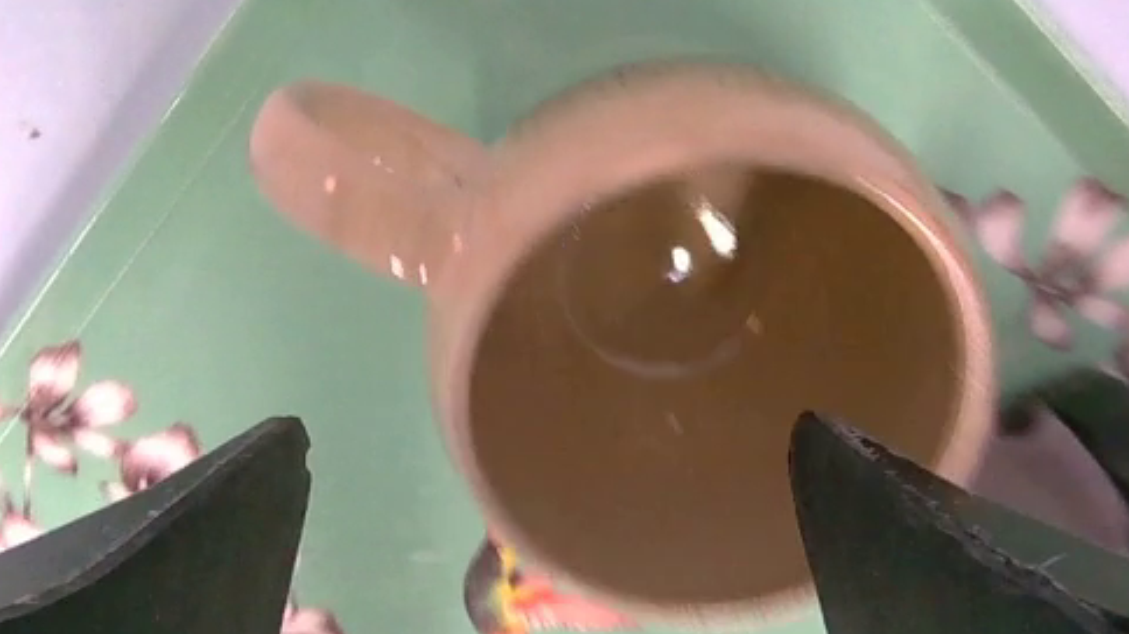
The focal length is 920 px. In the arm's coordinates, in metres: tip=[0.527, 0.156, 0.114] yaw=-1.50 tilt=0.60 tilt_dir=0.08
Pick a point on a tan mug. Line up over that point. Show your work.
Tan mug: pixel (696, 255)
Spot straight below the gripper: (552, 311)
Gap right in the image ≈ 0.035 m
Gap up in the image ≈ 0.012 m
Image right, in the arm's axes = (cos(yaw), sin(yaw)) = (cos(-1.50), sin(-1.50)) = (0.071, -0.997)
Image up, in the arm's axes = (-sin(yaw), cos(yaw)) = (0.997, 0.071)
Move = gap right × image right + gap up × image up = 0.035 × (0.071, -0.997) + 0.012 × (0.997, 0.071) = (0.014, -0.034) m
Goal = tip + move = (0.527, 0.156) + (0.014, -0.034) = (0.541, 0.122) m
Distance to move = √(0.014² + (-0.034)²) = 0.037 m
Already lined up (within 0.02 m)? 0.037 ≥ 0.02, so no
